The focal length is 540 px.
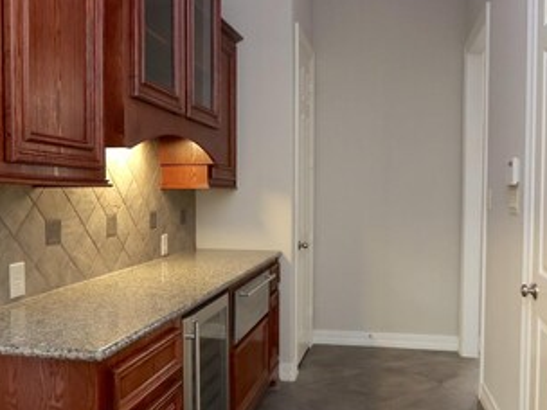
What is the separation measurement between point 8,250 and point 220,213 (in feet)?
6.22

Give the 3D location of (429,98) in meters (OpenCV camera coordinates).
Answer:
(1.28, -0.88, 4.40)

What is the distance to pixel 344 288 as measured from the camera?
15.0 feet

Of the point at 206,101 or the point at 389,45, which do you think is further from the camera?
the point at 389,45

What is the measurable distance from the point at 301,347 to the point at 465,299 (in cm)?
135

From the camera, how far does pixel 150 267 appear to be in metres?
2.90

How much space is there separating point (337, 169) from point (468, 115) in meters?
1.13

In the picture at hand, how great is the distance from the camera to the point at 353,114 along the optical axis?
4535mm

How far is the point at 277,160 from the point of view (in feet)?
11.9

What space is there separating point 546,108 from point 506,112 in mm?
707

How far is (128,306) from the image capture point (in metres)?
1.92

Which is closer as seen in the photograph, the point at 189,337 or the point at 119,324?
the point at 119,324

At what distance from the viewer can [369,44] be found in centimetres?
448

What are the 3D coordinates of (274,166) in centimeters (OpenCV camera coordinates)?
(1, -26, 363)

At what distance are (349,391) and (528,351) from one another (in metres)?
1.45

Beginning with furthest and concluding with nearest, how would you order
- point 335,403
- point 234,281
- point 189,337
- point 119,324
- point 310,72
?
1. point 310,72
2. point 335,403
3. point 234,281
4. point 189,337
5. point 119,324

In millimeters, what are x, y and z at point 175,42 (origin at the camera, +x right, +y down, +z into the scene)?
(-415, -692, 2295)

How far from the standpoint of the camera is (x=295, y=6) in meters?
3.73

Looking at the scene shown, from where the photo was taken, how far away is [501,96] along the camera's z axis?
294cm

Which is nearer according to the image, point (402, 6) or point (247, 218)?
point (247, 218)

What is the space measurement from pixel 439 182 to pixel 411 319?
3.82 ft

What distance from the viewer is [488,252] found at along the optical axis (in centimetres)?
323

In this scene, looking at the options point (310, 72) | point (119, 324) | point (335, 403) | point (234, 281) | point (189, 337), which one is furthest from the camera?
point (310, 72)
